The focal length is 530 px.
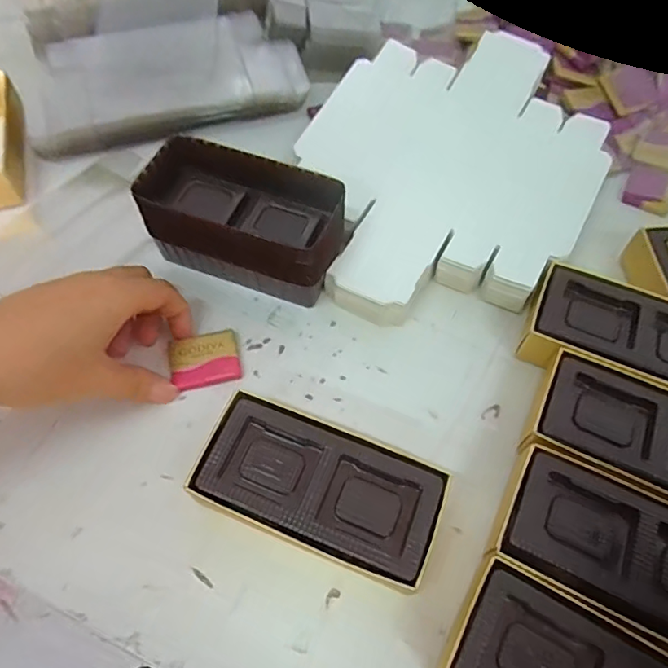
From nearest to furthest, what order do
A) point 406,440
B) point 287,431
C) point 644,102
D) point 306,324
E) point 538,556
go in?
point 538,556
point 287,431
point 406,440
point 306,324
point 644,102

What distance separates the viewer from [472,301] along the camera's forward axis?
33.7cm

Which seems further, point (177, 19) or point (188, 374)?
point (177, 19)

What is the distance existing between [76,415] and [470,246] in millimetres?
251

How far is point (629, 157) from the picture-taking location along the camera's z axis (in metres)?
0.402

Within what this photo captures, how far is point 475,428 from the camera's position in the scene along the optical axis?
297mm

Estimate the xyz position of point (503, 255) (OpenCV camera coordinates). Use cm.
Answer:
(10.4, -4.8, 32.4)

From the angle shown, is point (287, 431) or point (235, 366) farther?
point (235, 366)

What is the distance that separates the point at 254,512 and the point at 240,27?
1.215 ft

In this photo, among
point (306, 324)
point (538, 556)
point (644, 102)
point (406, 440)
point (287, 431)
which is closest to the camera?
point (538, 556)

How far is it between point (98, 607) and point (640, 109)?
18.98 inches

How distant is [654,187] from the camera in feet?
1.269

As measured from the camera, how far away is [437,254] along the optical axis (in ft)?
1.078

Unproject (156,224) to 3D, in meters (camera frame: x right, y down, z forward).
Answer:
(-0.104, -0.064, 0.312)

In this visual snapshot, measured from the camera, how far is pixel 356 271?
1.058 feet

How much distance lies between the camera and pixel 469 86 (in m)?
0.390

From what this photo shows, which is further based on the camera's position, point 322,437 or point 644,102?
point 644,102

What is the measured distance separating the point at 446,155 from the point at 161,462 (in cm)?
26.8

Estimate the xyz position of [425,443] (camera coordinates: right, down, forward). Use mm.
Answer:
(51, 60, 293)

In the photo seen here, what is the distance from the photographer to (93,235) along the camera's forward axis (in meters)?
0.356

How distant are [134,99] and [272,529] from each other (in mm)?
319

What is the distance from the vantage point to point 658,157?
15.62 inches

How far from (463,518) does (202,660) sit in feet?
0.459
